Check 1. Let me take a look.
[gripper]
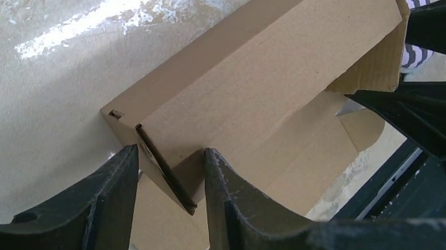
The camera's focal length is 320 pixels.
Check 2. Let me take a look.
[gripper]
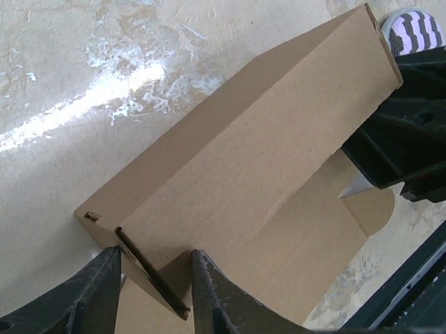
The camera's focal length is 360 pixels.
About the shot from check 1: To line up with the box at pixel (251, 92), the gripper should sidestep right.
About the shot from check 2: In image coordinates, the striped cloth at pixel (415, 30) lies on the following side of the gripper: right.
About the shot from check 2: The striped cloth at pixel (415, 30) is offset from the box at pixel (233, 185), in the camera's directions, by 192 mm right, 145 mm up and 162 mm forward.
